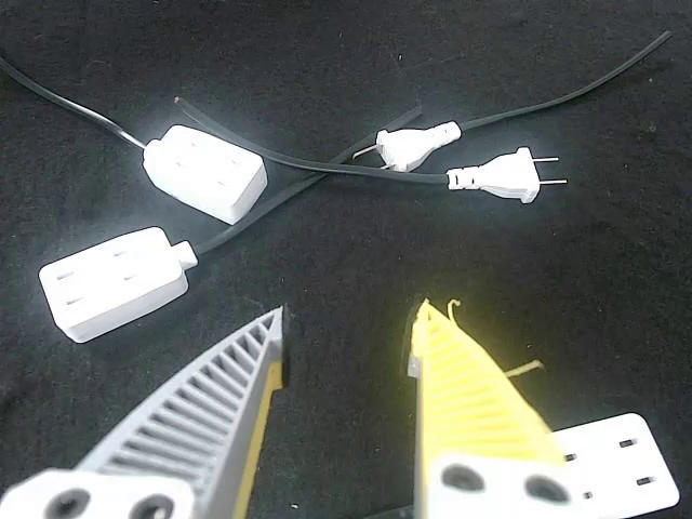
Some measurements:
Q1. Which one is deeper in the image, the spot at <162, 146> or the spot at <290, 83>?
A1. spot at <290, 83>

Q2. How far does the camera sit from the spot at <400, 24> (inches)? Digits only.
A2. 11.1

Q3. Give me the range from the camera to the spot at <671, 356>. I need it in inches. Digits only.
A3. 7.5

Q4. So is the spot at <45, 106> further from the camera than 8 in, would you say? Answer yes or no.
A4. Yes.

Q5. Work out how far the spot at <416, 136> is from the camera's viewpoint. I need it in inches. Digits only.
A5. 9.1

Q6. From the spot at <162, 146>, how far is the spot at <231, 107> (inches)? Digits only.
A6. 2.0

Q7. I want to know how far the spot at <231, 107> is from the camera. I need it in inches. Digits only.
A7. 10.0

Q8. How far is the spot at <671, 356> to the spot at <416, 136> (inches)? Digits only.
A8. 5.4

